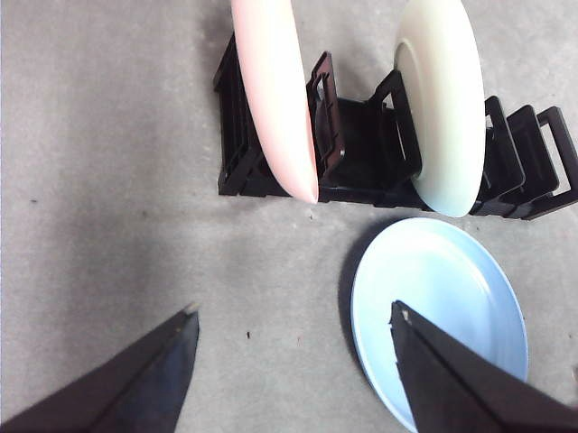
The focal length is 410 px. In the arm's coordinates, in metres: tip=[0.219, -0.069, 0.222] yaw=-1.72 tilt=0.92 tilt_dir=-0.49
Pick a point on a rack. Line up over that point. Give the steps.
Rack: at (361, 153)
Spot straight below the gripper: (181, 386)
Gap right in the picture ≈ 0.149 m
Gap up in the picture ≈ 0.225 m
Picture right, in the arm's axes = (cos(yaw), sin(yaw)) = (cos(-1.72), sin(-1.72)) = (-0.149, -0.989)
Picture up, in the arm's axes = (-sin(yaw), cos(yaw)) = (0.989, -0.149)
Move = gap right * picture right + gap up * picture up = 0.149 * (-0.149, -0.989) + 0.225 * (0.989, -0.149) = (0.200, -0.181) m
Goal = tip + move = (0.219, -0.069) + (0.200, -0.181) = (0.419, -0.250) m
Distance to move = sqrt(0.200^2 + (-0.181)^2) = 0.270 m
Lined up before the move (within 0.02 m)? 0.270 >= 0.02, so no
